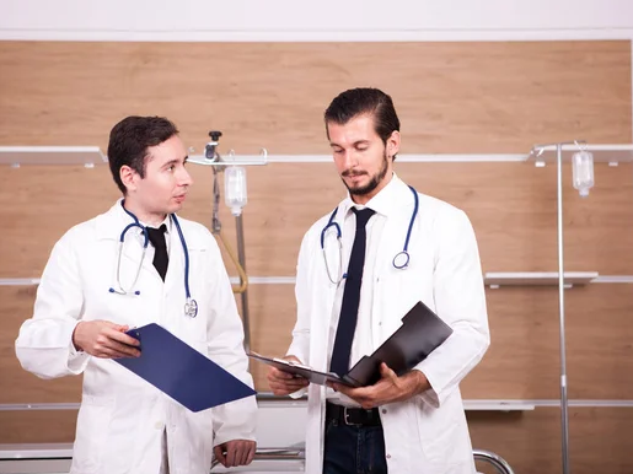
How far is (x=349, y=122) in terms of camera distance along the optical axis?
2.15 m

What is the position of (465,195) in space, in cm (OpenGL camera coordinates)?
(70, 19, -378)

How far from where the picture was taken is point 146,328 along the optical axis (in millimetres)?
1759

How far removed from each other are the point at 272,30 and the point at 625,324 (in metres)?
2.17

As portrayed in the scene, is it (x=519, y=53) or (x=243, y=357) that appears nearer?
(x=243, y=357)

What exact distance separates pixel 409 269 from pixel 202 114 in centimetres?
204

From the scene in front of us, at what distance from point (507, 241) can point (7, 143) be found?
2396 millimetres

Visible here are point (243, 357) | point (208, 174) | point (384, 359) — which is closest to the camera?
point (384, 359)

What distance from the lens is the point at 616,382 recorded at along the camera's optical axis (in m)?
3.73

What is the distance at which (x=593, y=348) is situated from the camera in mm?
3747

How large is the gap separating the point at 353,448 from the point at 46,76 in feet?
8.55

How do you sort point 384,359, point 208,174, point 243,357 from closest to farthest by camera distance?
point 384,359, point 243,357, point 208,174

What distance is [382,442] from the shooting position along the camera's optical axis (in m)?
1.96

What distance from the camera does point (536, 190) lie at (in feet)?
12.5

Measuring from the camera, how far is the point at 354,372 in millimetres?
1762

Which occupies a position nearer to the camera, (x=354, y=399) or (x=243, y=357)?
(x=354, y=399)

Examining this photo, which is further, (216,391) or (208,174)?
(208,174)

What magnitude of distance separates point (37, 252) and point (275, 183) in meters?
1.16

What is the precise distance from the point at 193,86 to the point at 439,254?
212 centimetres

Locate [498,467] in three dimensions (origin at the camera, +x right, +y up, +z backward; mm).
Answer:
(566, -718, -2503)

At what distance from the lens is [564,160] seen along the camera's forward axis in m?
3.76

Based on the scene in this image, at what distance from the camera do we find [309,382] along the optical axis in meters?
2.04

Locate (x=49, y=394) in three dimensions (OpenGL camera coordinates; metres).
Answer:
(-1.23, -0.73, -3.67)
